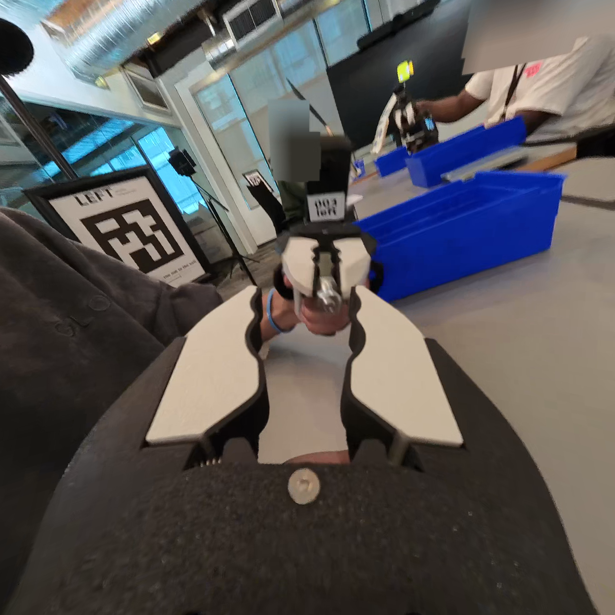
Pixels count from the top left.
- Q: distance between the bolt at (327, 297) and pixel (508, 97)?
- about 56.2 inches
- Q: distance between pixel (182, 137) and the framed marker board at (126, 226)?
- about 193.5 inches
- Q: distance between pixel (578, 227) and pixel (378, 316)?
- about 19.9 inches
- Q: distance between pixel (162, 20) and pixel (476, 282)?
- about 152.0 inches
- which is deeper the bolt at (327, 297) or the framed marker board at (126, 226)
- the framed marker board
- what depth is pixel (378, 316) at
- about 4.0 inches
